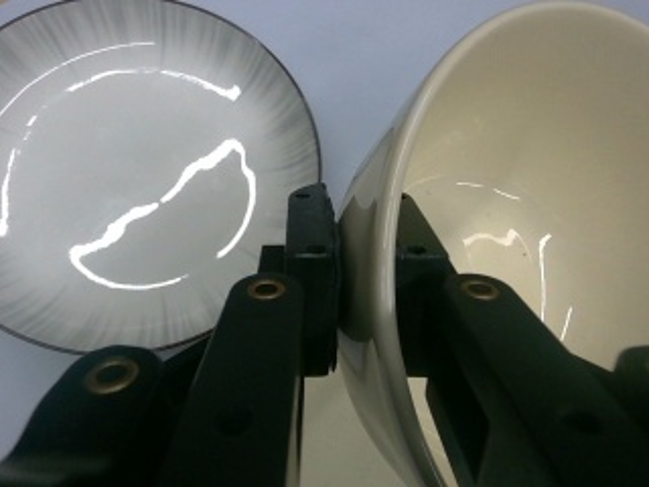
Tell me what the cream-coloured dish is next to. The cream-coloured dish is next to a round plate, which is to its left.
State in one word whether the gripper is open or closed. Closed
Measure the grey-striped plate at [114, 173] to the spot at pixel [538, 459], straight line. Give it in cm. 23.0 cm
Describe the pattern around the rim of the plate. The rim has fine grey streaks radiating outward to a thin dark edge.
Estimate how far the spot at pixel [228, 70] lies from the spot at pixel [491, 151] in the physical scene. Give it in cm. 15.5 cm
